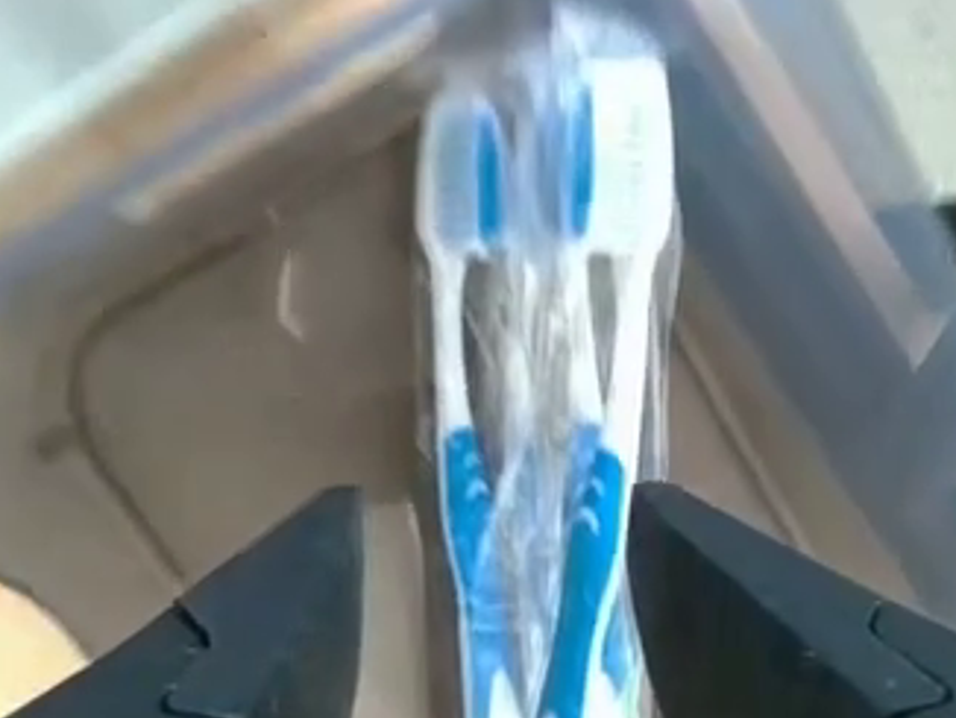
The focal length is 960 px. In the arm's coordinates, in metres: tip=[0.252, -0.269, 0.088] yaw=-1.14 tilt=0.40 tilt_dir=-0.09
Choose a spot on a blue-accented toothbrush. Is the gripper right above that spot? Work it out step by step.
Blue-accented toothbrush: at (461, 145)
Going straight down, the gripper lands at: (383, 449)
Error right in the image ≈ 0.008 m
Error up in the image ≈ 0.058 m
Image right, in the arm's axes = (cos(yaw), sin(yaw)) = (cos(-1.14), sin(-1.14)) = (0.418, -0.909)
Image up, in the arm's axes = (-sin(yaw), cos(yaw)) = (0.909, 0.418)
Move = error right × image right + error up × image up = 0.008 × (0.418, -0.909) + 0.058 × (0.909, 0.418) = (0.056, 0.017) m
Target = tip + move = (0.252, -0.269) + (0.056, 0.017) = (0.308, -0.252) m
Length of the move = √(0.056² + 0.017²) = 0.059 m
Lined up (within 0.02 m)? 0.059 ≥ 0.02, so no
